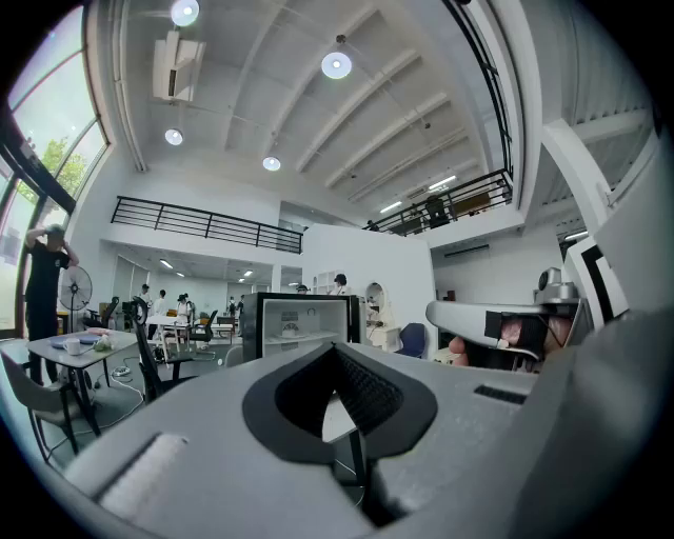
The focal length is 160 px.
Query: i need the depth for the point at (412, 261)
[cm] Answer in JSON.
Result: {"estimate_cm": 238}
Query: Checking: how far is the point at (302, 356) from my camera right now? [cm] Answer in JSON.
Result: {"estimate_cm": 9}
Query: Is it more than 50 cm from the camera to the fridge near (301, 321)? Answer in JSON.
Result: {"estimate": true}
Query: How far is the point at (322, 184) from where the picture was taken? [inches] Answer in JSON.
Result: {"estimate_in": 238}
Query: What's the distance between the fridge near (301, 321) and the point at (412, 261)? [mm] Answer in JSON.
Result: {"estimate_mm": 2140}
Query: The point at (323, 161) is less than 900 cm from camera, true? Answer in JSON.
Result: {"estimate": true}
